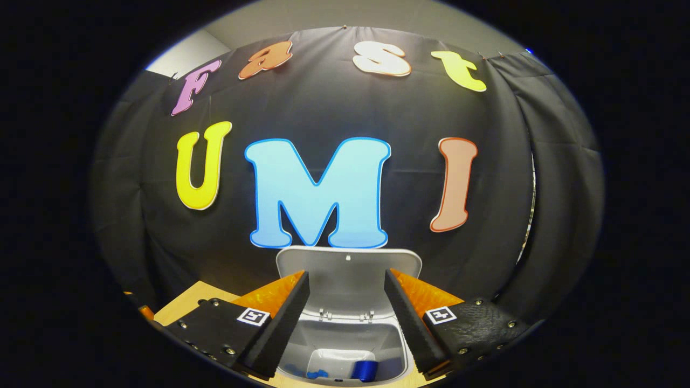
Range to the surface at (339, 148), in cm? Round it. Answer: From the viewpoint of this photo, the surface at (339, 148) is 37 centimeters away.
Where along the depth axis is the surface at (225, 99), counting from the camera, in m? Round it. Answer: The distance from the camera to the surface at (225, 99) is 0.36 meters.
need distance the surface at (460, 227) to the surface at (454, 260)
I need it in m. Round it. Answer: As the crow flies, the surface at (460, 227) to the surface at (454, 260) is 0.14 meters.
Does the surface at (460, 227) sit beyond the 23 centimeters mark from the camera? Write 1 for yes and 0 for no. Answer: 1
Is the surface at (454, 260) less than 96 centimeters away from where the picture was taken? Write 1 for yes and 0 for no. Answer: 1
